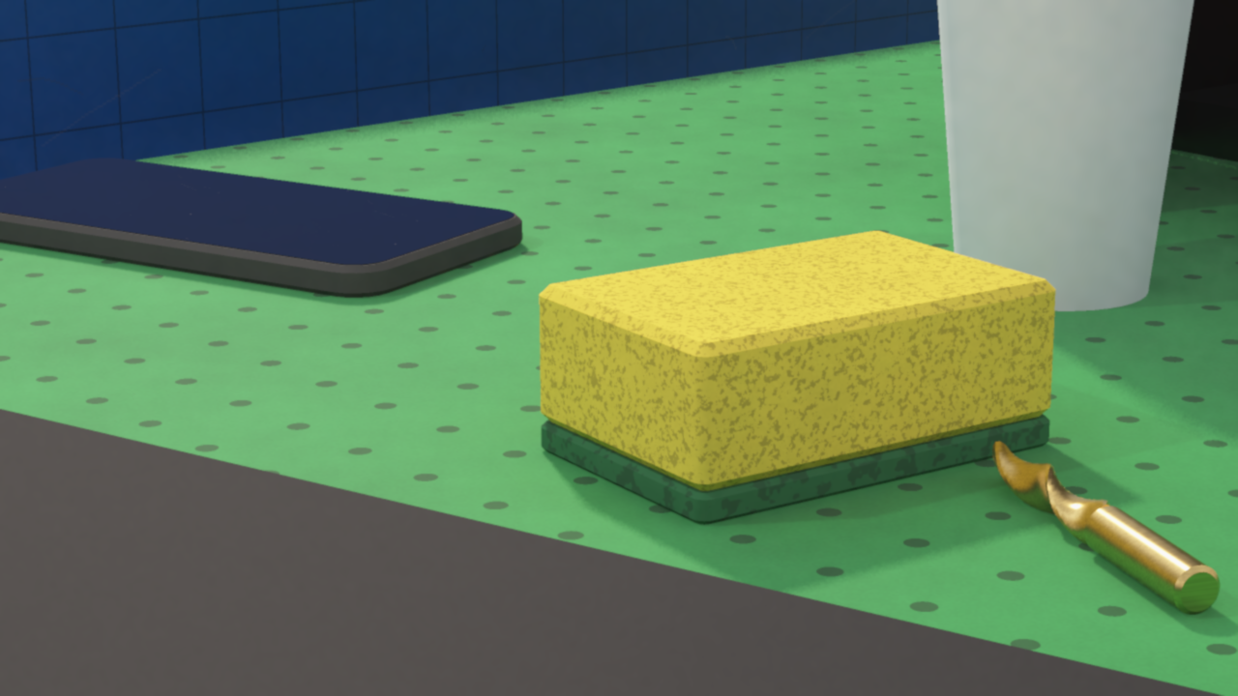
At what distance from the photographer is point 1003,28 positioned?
22.71 inches

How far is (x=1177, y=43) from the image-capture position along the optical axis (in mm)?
584

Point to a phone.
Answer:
(249, 226)

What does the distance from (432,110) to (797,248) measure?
0.49 meters

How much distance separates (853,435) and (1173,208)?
269 millimetres

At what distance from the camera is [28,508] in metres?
0.42

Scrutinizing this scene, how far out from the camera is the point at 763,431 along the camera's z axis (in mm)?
453

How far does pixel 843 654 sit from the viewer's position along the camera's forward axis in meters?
0.36

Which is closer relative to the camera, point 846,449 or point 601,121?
point 846,449

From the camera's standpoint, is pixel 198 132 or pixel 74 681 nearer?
pixel 74 681

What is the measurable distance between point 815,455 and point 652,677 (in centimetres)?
11.4

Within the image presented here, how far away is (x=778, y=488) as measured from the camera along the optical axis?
45.8 centimetres

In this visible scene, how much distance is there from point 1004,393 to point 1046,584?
0.227ft

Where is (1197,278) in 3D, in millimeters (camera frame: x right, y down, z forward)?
(144, -17, 625)

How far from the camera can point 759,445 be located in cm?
45.3

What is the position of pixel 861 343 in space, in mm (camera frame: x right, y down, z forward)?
(44, -1, 461)

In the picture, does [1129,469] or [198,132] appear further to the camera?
[198,132]

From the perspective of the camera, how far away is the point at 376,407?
0.52 meters
